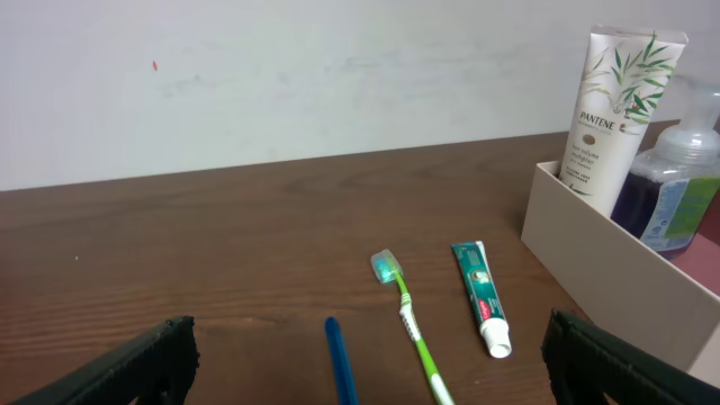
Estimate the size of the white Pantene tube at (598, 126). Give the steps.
Actual size ≈ 12.9 cm
Edges: (571, 188), (642, 29)
Size in pixels = √((642 - 571)² + (188 - 29)²) = 174 px
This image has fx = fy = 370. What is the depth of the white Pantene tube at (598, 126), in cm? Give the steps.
Distance = focal length × actual size / size in pixels = 370 × 12.9 / 174 = 27.4 cm
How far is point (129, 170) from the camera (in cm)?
60.1
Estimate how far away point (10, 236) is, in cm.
46.8
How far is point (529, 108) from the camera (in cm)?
63.6
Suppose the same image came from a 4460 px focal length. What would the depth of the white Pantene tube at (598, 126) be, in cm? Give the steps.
Distance = focal length × actual size / size in pixels = 4460 × 12.9 / 174 = 330.7 cm
